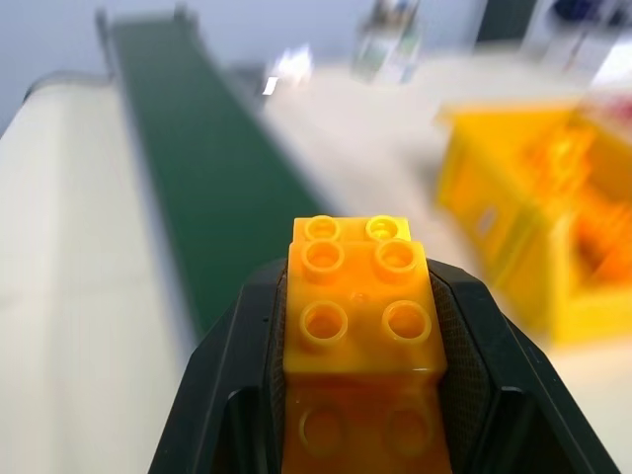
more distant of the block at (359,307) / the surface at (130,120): The surface at (130,120)
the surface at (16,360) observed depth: 21 centimeters
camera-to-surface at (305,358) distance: 8 centimeters
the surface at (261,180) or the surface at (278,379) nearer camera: The surface at (278,379)
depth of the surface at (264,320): 7 centimeters
